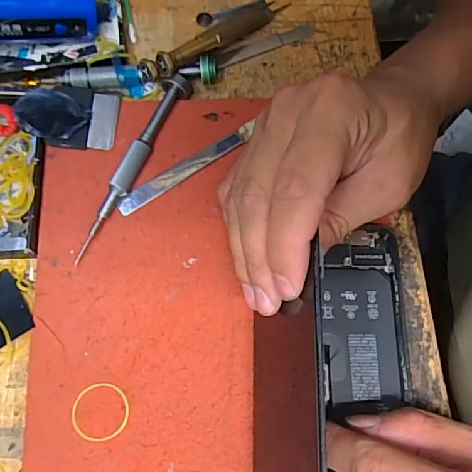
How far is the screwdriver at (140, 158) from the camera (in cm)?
27.5
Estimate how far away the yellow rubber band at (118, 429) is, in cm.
24.2
